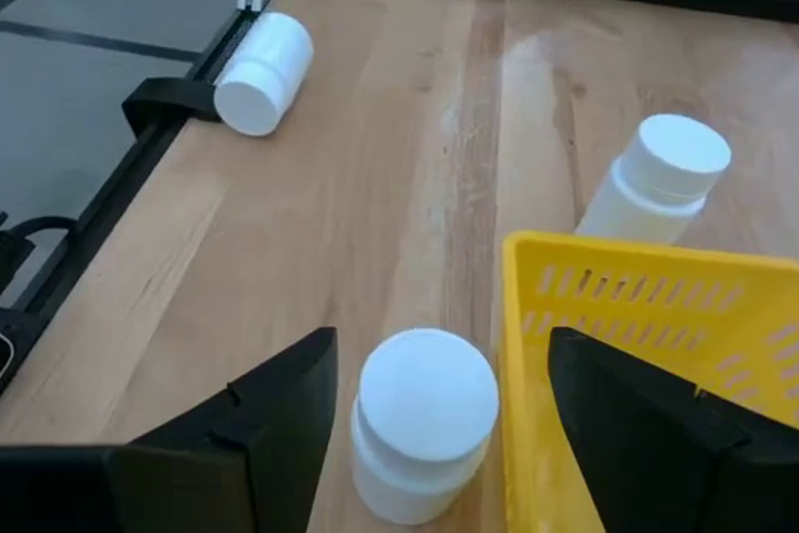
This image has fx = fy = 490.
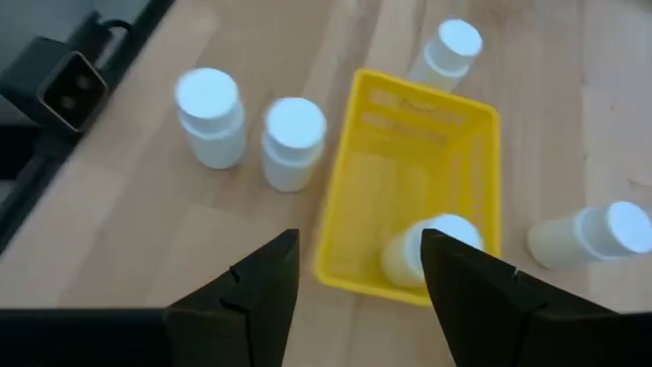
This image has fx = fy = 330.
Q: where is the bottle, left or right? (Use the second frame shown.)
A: left
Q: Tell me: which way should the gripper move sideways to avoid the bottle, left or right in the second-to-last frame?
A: left
